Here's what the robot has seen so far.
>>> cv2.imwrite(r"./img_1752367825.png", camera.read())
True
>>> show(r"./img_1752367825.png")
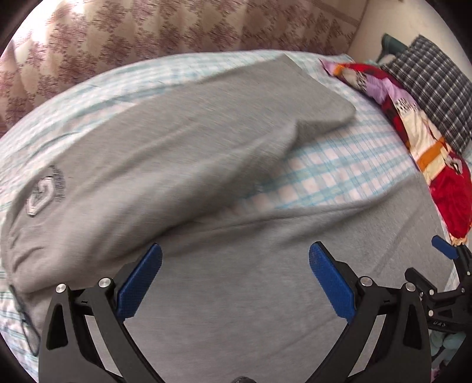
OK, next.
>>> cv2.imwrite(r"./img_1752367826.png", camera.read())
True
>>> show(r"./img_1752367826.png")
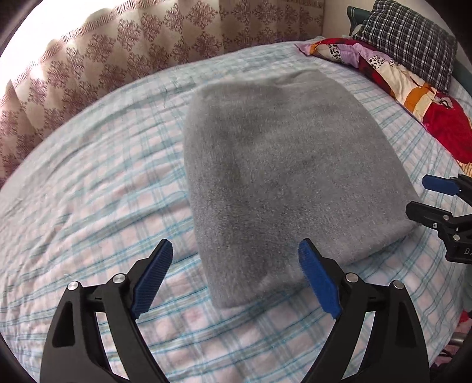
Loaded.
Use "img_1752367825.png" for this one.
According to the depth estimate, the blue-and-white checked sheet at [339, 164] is 23 cm from the camera.
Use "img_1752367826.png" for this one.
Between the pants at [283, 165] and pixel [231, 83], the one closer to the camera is the pants at [283, 165].
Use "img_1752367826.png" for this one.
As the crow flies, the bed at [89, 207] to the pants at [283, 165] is 25 cm.
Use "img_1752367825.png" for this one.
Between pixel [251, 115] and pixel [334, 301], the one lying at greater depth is pixel [251, 115].
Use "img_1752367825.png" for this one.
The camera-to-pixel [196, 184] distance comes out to 14 cm.
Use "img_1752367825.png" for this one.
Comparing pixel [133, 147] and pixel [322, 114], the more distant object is pixel [322, 114].
